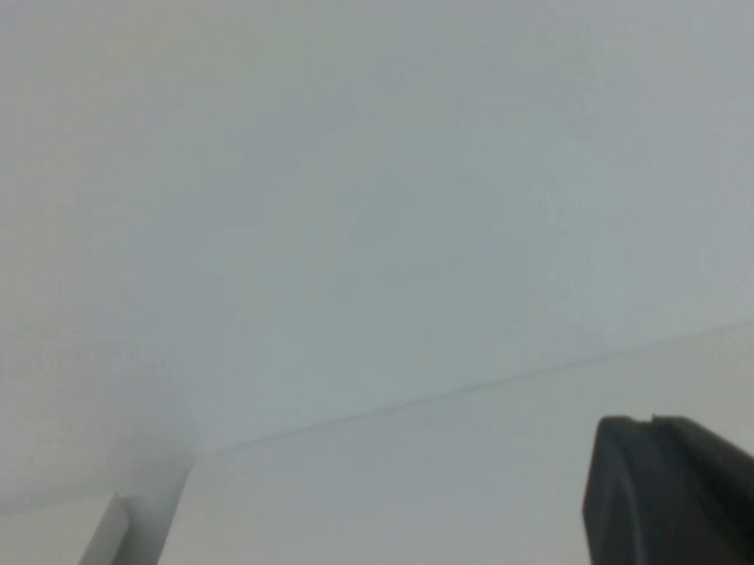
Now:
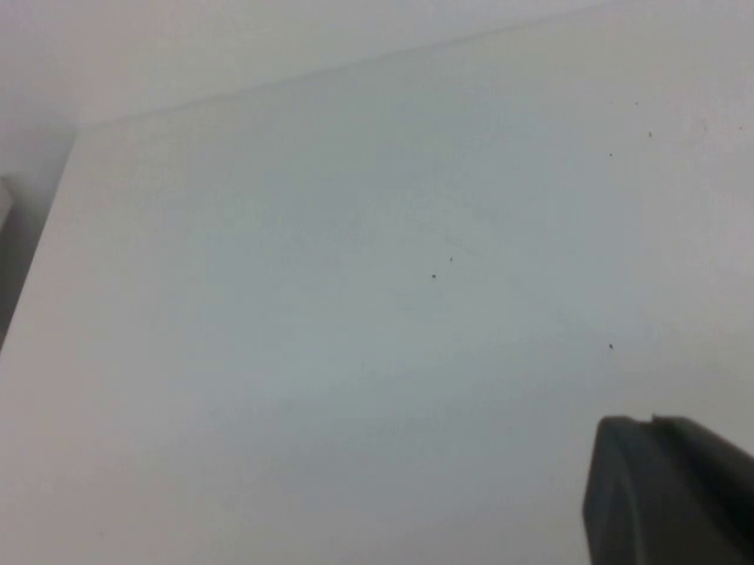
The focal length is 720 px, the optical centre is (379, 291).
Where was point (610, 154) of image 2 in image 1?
hidden
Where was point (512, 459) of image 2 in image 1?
out of view
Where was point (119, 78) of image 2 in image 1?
[237, 412]
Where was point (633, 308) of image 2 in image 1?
out of view
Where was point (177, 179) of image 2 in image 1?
[283, 508]
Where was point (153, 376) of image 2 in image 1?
out of view
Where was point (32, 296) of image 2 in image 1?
out of view
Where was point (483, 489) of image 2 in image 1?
out of view
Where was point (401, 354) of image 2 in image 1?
out of view
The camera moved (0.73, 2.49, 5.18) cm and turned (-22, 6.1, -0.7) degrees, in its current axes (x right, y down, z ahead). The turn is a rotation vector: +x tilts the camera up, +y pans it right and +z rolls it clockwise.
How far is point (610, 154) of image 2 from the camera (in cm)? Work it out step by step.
In image 1: hidden, so can't triangulate
Depth by eye ≈ 40.0 cm
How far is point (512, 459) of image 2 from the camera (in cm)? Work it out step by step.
In image 1: out of view, so can't triangulate
Depth by eye ≈ 27.6 cm
